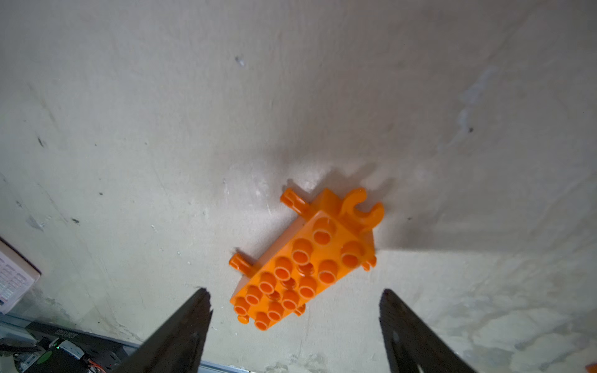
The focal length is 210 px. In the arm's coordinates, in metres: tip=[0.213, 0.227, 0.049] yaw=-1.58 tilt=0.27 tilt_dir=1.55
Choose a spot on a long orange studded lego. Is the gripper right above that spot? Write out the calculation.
Long orange studded lego: at (303, 261)
Where the gripper would land: (300, 275)
Offset right in the image ≈ 0.002 m
Offset up in the image ≈ 0.012 m
Image right, in the arm's axes = (cos(yaw), sin(yaw)) = (cos(-1.58), sin(-1.58)) = (-0.009, -1.000)
Image up, in the arm's axes = (-sin(yaw), cos(yaw)) = (1.000, -0.009)
Move = offset right × image right + offset up × image up = 0.002 × (-0.009, -1.000) + 0.012 × (1.000, -0.009) = (0.012, -0.002) m
Goal = tip + move = (0.213, 0.227) + (0.012, -0.002) = (0.225, 0.225) m
Distance to move = √(0.012² + (-0.002)²) = 0.012 m
Lined up (within 0.02 m)? 0.012 < 0.02, so yes
